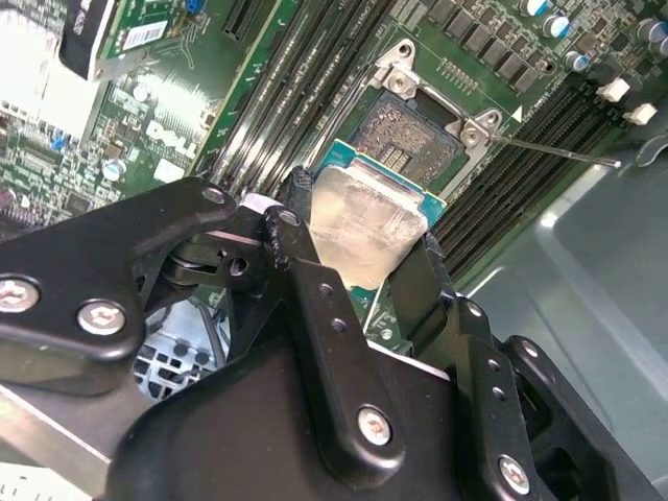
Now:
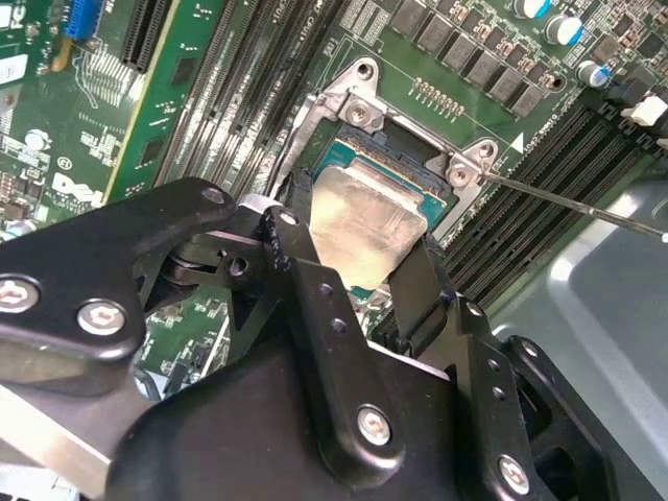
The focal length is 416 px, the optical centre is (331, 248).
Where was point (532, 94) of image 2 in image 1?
[530, 75]
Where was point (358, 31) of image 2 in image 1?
[402, 19]
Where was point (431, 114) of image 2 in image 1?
[452, 87]
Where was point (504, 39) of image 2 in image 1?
[511, 31]
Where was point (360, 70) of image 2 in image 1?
[401, 49]
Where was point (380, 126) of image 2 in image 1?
[413, 95]
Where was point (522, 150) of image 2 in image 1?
[520, 120]
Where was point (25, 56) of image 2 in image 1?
[165, 22]
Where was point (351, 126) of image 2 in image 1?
[391, 93]
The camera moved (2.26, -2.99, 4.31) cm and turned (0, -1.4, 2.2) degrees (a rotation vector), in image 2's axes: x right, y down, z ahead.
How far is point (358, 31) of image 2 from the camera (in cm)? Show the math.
Same point in image 1: (402, 19)
Lens distortion: small
With the camera's turn undone = (402, 19) rotated by (0, 1.4, -2.2) degrees = (404, 15)
Shift in x = 404 - 358 = 46 px
Pixels from centre = 404 - 331 = 73 px
Depth = (focal length * move right - pixels from centre * move ahead) / shift = (416 * 2.26 - 73 * 4.31) / 46 = (940.16 - 314.63) / 46 = 625.53 / 46 = 13.6 cm
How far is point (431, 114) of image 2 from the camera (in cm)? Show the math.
Same point in image 1: (452, 87)
Lens distortion: small
With the camera's turn undone = (452, 87) rotated by (0, 1.4, -2.2) degrees = (457, 81)
Shift in y = 81 - 114 = -33 px
Pixels from centre = 81 - 248 = -167 px
Depth = (focal length * move down - pixels from centre * move ahead) / shift = (416 * (-2.99) - (-167) * 4.31) / (-33) = (-1243.84 - (-719.77)) / (-33) = -524.07 / (-33) = 15.9 cm
